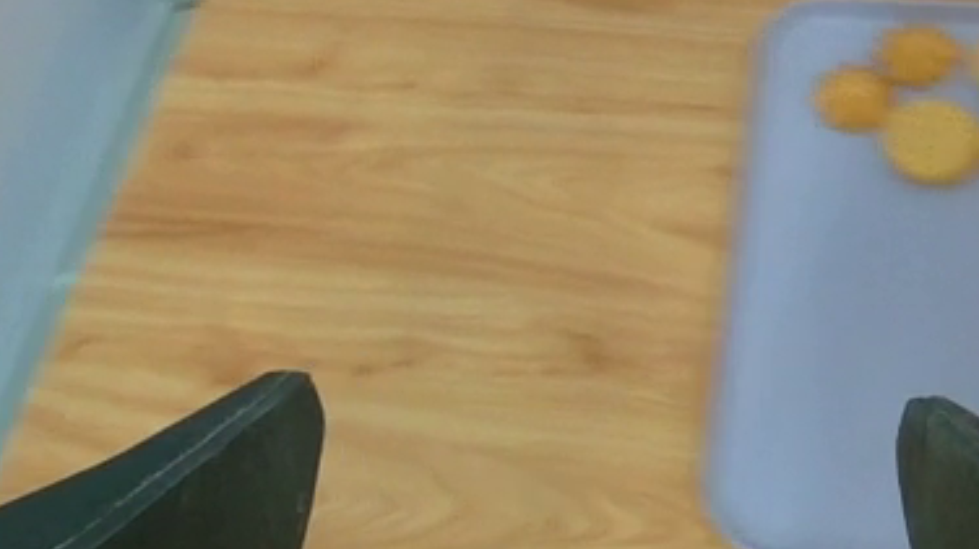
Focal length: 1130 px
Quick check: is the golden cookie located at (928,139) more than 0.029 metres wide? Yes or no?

Yes

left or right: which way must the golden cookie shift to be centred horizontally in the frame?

Left

